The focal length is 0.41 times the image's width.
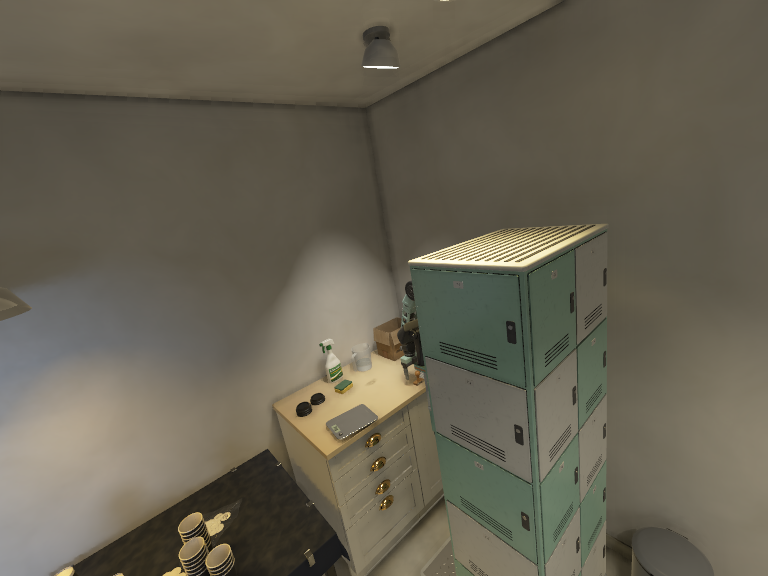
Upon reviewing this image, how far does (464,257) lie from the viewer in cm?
92.7

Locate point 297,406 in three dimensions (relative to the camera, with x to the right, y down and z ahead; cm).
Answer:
(-46.1, 63.1, 176.1)

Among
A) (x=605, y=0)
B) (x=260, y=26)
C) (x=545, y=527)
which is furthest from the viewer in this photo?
(x=605, y=0)

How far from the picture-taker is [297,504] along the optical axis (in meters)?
1.454

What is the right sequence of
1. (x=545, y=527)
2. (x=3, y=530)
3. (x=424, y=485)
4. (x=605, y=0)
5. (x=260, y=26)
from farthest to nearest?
1. (x=424, y=485)
2. (x=3, y=530)
3. (x=605, y=0)
4. (x=260, y=26)
5. (x=545, y=527)

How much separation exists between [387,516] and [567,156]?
1.945m

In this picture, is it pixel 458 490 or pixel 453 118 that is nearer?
pixel 458 490

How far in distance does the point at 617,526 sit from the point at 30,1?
2881 mm

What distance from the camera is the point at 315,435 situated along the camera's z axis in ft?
5.157

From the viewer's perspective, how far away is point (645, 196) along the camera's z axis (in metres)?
1.197

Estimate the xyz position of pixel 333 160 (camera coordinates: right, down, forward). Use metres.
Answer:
(-0.308, -0.778, 2.017)

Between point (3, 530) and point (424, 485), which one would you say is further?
point (424, 485)

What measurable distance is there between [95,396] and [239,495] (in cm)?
76.4

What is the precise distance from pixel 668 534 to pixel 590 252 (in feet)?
4.381

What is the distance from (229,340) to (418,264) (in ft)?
3.987

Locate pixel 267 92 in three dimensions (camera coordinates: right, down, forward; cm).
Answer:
(-56.1, -94.2, 159.2)

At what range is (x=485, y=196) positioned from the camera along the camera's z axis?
1675 millimetres

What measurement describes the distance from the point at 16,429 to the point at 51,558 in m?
0.578

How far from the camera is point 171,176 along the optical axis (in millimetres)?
1497

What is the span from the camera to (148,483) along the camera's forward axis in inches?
60.90

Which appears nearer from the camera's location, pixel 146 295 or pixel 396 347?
pixel 146 295

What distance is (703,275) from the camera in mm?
1141

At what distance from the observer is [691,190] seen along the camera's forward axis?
1.102m
